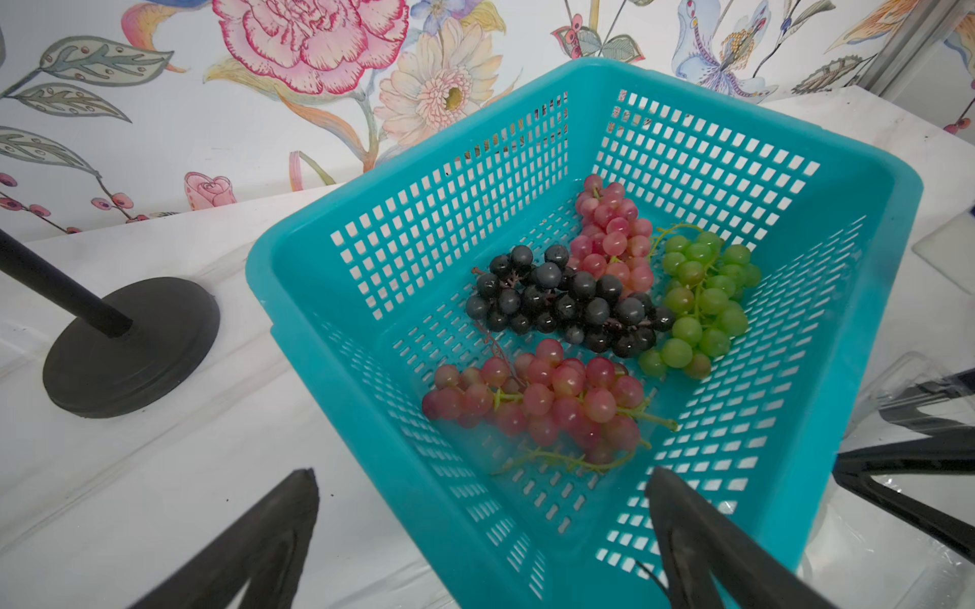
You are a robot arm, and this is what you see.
How much further along its pointing direction must the tool tip go to reach the level of the grapes in metres? Reply in plain English.
The along-axis distance from the fingertips to the grapes works out to 0.149 metres.
Which direction along each gripper axis, and how far, to get the fingertips on the teal basket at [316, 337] in metres? Reply in plain English.
My fingers reach the teal basket once I move 0.077 metres to the left, 0.002 metres up and 0.070 metres forward.
Looking at the image, does the grapes sit to the right of the end effector? True or false?
True
